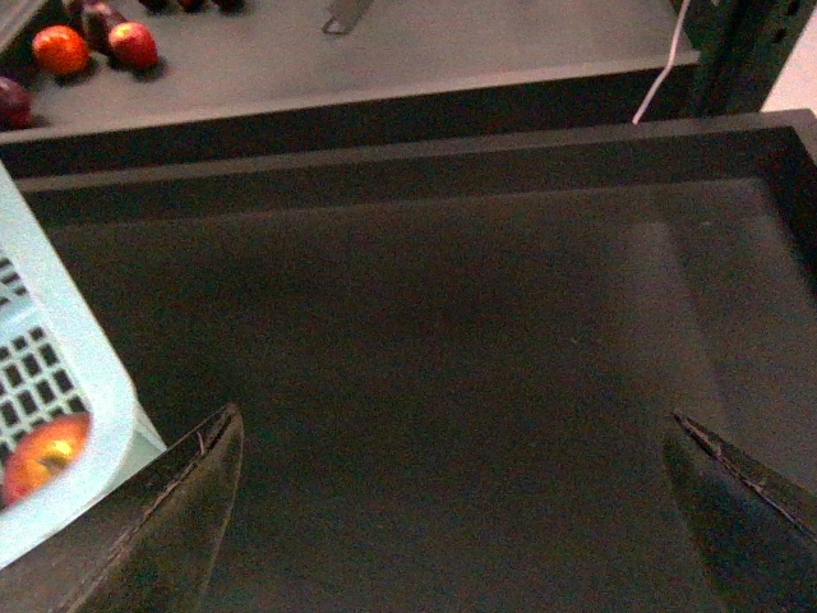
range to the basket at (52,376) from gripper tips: 0.402m
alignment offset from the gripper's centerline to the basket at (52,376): left: 0.282m / down: 0.166m
